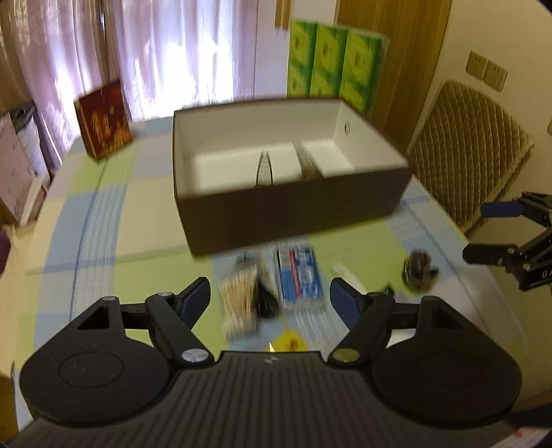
Estimate the real-world distance between the brown box at (293, 206) and the quilted chair at (469, 148).
771 millimeters
So how far away from us is the striped hair clip at (263, 169) in this picture?
467 millimeters
What's the spatial distance between the blue tissue pack at (301, 275) and the yellow snack packet at (288, 343)?
83 millimeters
Distance from camera: which is greater, the red gift box at (103, 124) or the yellow snack packet at (288, 343)?
the red gift box
What depth does the camera see the box stand green tissue packs at (333, 62) at?
541 millimeters
Could you check which is nearer to the camera, the spot at pixel (422, 189) or the blue tissue pack at (301, 275)?
the blue tissue pack at (301, 275)
What's the camera's distance to the bench at (103, 241)?
345 millimeters
